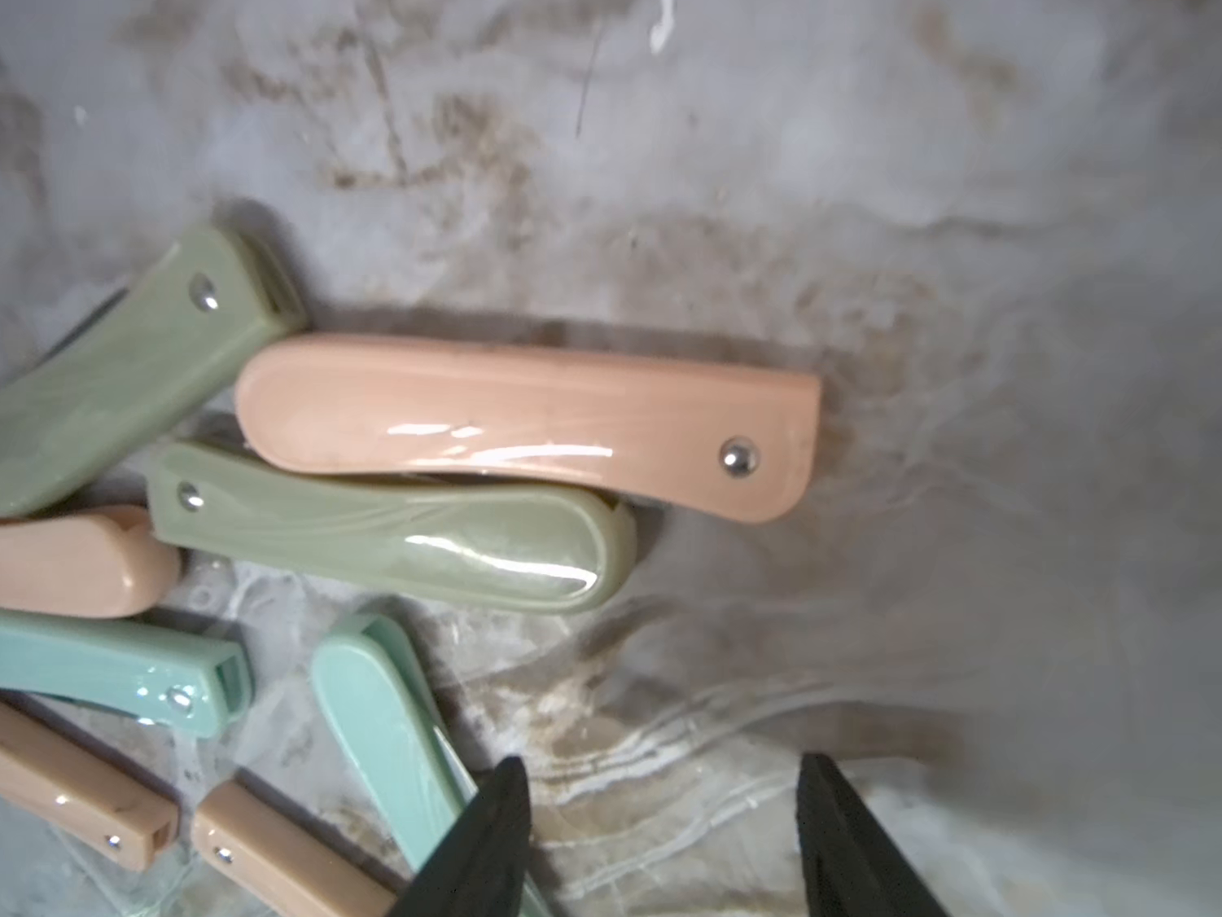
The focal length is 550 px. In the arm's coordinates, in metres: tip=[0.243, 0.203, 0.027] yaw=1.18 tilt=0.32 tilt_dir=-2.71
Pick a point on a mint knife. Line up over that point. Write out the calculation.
Mint knife: at (378, 708)
Where the gripper would land: (682, 738)
Error right in the image ≈ -0.059 m
Error up in the image ≈ 0.003 m
Image right, in the arm's axes = (cos(yaw), sin(yaw)) = (cos(1.18), sin(1.18)) = (0.381, 0.925)
Image up, in the arm's axes = (-sin(yaw), cos(yaw)) = (-0.925, 0.381)
Move = error right * image right + error up * image up = -0.059 * (0.381, 0.925) + 0.003 * (-0.925, 0.381) = (-0.025, -0.053) m
New position = tip + move = (0.243, 0.203) + (-0.025, -0.053) = (0.218, 0.150) m
Length of the move = sqrt((-0.025)^2 + (-0.053)^2) = 0.059 m
Lined up before moving (within 0.02 m)? 0.059 >= 0.02, so no
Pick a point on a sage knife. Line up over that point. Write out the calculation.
Sage knife: at (394, 528)
Where the gripper would land: (682, 738)
Error right in the image ≈ -0.049 m
Error up in the image ≈ 0.039 m
Image right, in the arm's axes = (cos(yaw), sin(yaw)) = (cos(1.18), sin(1.18)) = (0.381, 0.925)
Image up, in the arm's axes = (-sin(yaw), cos(yaw)) = (-0.925, 0.381)
Move = error right * image right + error up * image up = -0.049 * (0.381, 0.925) + 0.039 * (-0.925, 0.381) = (-0.055, -0.030) m
New position = tip + move = (0.243, 0.203) + (-0.055, -0.030) = (0.188, 0.173) m
Length of the move = sqrt((-0.055)^2 + (-0.030)^2) = 0.063 m
Lined up before moving (within 0.02 m)? 0.063 >= 0.02, so no
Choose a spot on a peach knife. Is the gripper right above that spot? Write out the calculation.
Peach knife: at (530, 419)
Where the gripper would land: (682, 738)
Error right in the image ≈ -0.022 m
Error up in the image ≈ 0.059 m
Image right, in the arm's axes = (cos(yaw), sin(yaw)) = (cos(1.18), sin(1.18)) = (0.381, 0.925)
Image up, in the arm's axes = (-sin(yaw), cos(yaw)) = (-0.925, 0.381)
Move = error right * image right + error up * image up = -0.022 * (0.381, 0.925) + 0.059 * (-0.925, 0.381) = (-0.063, 0.002) m
New position = tip + move = (0.243, 0.203) + (-0.063, 0.002) = (0.180, 0.205) m
Length of the move = sqrt((-0.063)^2 + 0.002^2) = 0.063 m
Lined up (within 0.02 m)? 0.063 >= 0.02, so no
